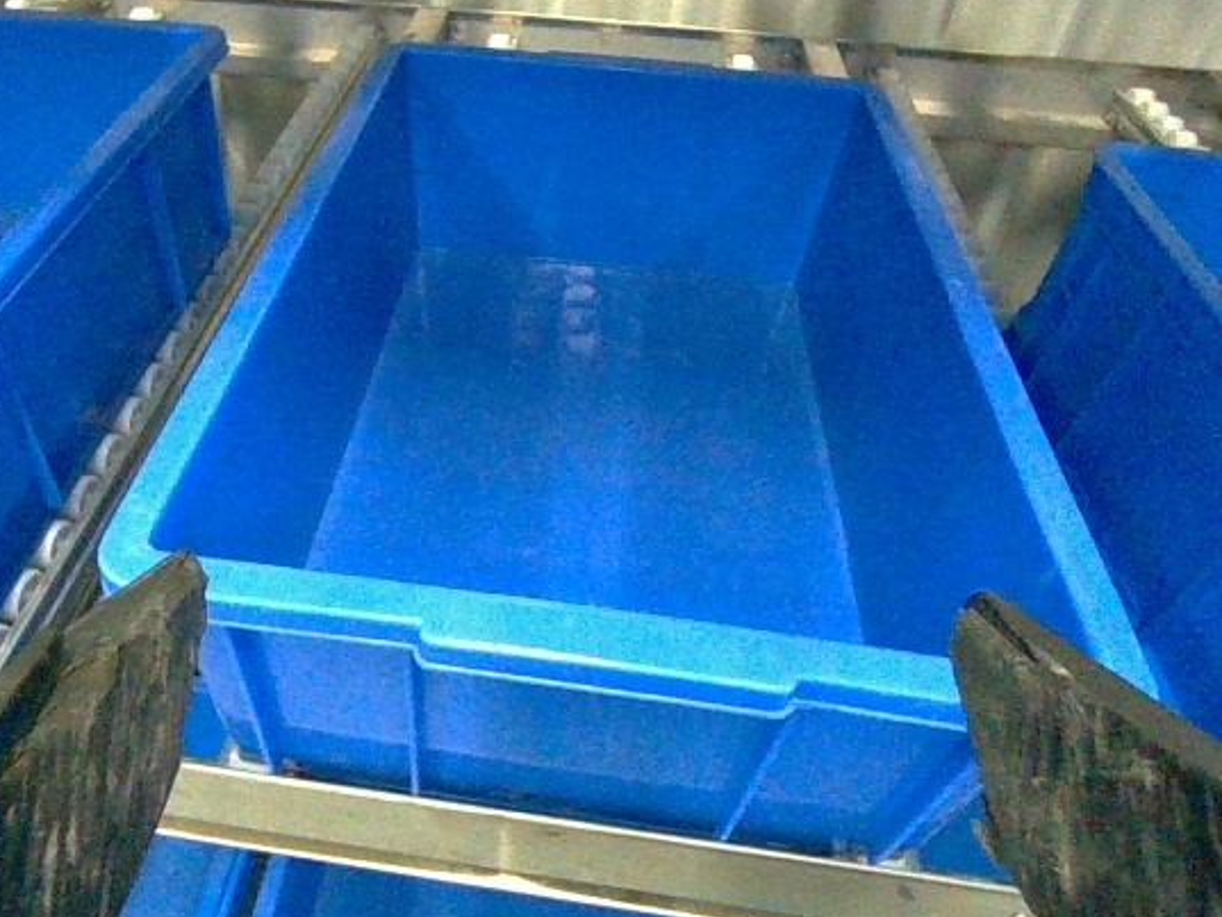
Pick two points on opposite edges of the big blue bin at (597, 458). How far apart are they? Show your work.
Physical span ≈ 35.3 cm
Edge pixels: (195, 379), (1070, 497)
Apparent span = √((1070 - 195)² + (497 - 379)²) = 883 px
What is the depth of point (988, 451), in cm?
37.7
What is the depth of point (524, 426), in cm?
61.8
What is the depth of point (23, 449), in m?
0.479
